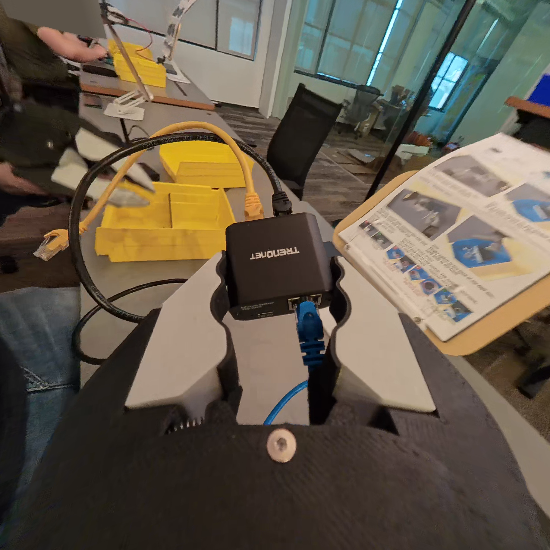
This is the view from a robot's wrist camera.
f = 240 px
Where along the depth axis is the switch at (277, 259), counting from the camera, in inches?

~4.8in.

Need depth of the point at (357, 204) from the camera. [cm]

~285.2cm.

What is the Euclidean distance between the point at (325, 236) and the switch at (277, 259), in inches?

~30.3in.

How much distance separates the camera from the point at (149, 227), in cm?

~69.1cm.

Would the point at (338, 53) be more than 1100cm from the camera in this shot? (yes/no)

No.

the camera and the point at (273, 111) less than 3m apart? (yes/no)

No.

